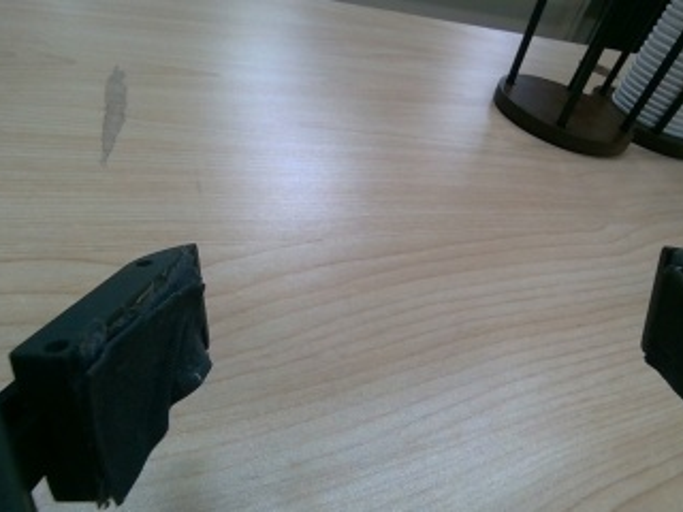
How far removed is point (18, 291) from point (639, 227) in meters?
0.287

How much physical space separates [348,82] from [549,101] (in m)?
0.154

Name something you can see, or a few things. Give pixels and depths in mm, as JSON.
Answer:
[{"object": "holder", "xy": [566, 105], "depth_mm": 310}]

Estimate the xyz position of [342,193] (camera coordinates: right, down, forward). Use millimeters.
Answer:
(1, -29, 214)

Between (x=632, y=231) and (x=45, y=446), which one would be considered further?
(x=632, y=231)

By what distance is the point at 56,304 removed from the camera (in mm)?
143

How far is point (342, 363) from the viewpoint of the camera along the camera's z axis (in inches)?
5.73

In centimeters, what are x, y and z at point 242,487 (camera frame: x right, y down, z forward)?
(-2.4, 5.6, 11.4)

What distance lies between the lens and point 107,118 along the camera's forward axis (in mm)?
219

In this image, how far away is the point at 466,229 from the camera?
21.3 cm

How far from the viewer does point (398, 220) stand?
20.7cm

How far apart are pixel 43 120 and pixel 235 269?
0.118m

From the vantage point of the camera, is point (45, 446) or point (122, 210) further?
point (122, 210)

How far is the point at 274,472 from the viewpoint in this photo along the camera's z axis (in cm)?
11.8

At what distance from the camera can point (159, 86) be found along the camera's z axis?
0.251 meters

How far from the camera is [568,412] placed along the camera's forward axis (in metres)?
0.148

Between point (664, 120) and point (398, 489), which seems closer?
point (398, 489)

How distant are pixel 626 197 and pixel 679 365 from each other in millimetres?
237
